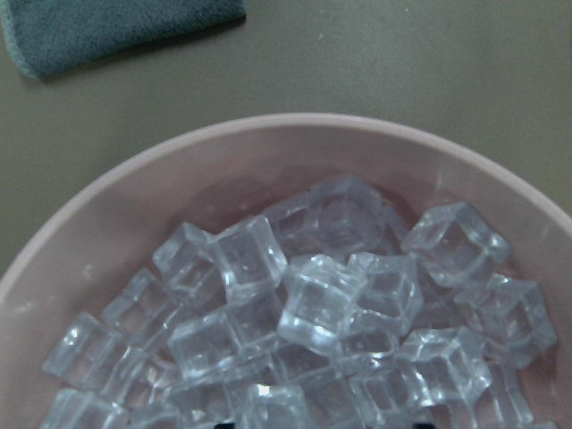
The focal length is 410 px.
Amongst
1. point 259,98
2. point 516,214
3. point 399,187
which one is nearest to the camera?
point 516,214

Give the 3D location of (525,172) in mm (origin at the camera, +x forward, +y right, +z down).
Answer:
(209, 121, -20)

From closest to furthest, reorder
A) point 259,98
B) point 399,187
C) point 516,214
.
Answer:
point 516,214 < point 399,187 < point 259,98

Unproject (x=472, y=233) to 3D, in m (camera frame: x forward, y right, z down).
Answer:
(0.135, 0.061, 0.007)

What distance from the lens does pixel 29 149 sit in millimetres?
222

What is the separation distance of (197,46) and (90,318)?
147mm

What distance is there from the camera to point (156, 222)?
0.151 m

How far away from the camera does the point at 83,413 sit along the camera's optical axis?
14.6 centimetres

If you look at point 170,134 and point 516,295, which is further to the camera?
point 170,134

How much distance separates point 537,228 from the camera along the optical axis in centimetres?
11.6

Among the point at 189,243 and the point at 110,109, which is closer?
the point at 189,243

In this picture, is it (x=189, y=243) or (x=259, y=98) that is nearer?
(x=189, y=243)

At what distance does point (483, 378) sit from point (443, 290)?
34 mm

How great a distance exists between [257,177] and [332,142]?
3.4 cm

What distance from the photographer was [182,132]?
0.717ft

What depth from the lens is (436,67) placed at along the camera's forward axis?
0.214 meters

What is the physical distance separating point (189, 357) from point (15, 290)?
64mm

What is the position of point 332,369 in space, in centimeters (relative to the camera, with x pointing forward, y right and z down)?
(15.2, 1.7, 5.8)

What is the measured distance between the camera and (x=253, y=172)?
141 millimetres

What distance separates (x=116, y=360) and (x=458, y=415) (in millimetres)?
129

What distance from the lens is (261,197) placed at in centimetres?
16.3

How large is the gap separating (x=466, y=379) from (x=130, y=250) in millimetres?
130

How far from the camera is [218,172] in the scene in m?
0.135
